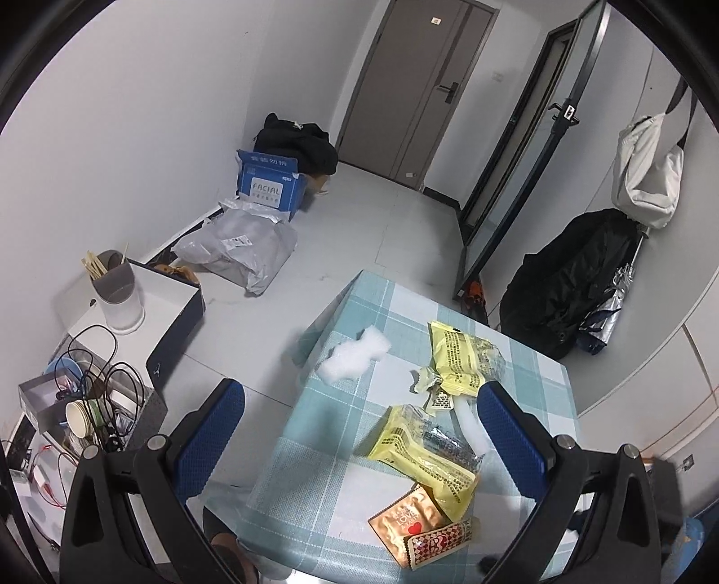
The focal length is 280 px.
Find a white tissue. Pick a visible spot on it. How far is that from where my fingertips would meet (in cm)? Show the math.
Where the fingertips would meet: at (357, 378), depth: about 13.1 cm
White tissue: at (350, 357), depth: about 27.1 cm
Ahead = object depth - fingertip depth = 27.1 - 13.1 = 14.0 cm
Right of the fingertips: about -0.7 cm
Down from the fingertips: about 1.6 cm
Distance = sqrt(ahead^2 + right^2 + down^2) = sqrt(14.0^2 + (-0.7)^2 + 1.6^2) = 14.1 cm
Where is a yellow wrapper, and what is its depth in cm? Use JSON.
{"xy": [400, 449], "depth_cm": 21.8}
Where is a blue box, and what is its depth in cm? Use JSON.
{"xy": [270, 179], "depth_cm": 105.5}
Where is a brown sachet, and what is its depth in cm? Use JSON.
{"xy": [415, 514], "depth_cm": 19.2}
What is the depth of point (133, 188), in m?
0.517
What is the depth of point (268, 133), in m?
0.909
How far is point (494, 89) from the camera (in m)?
1.493
